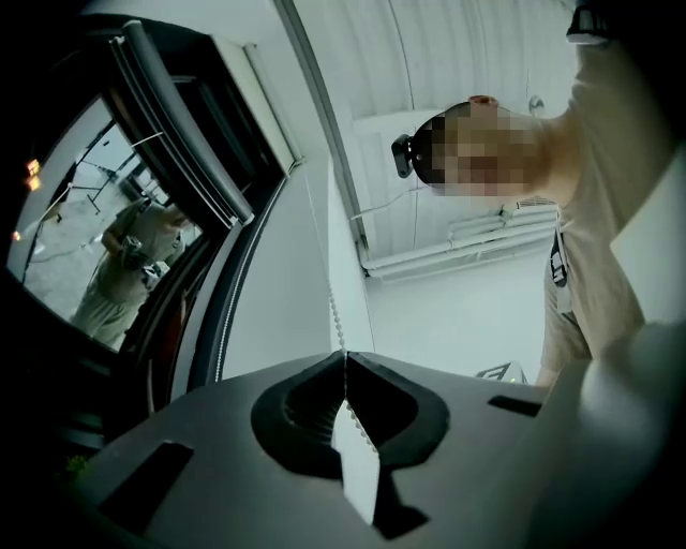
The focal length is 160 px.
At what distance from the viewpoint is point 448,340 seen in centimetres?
149.6

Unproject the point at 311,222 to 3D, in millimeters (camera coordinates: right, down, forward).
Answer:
(-90, -153, 448)

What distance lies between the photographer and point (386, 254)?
217.0 centimetres

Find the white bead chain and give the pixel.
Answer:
(336, 315)

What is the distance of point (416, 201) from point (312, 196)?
4.591 feet

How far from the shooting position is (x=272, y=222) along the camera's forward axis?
0.533 m

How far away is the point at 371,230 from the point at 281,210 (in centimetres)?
114.8

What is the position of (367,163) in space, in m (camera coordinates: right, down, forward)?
(0.208, -0.961, 1.220)

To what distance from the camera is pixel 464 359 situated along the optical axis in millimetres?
1341

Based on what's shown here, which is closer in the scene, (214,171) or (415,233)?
(214,171)

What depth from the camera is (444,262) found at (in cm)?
192.4

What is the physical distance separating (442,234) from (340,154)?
1566 millimetres

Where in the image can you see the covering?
(177, 124)

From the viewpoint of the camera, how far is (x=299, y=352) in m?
0.242

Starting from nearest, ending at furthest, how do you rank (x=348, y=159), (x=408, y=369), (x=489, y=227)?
(x=408, y=369), (x=348, y=159), (x=489, y=227)

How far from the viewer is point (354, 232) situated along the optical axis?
1850 millimetres

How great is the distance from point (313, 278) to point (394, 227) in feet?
5.666

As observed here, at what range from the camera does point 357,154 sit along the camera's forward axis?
100.3cm

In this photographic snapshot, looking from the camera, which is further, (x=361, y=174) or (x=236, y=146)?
(x=361, y=174)
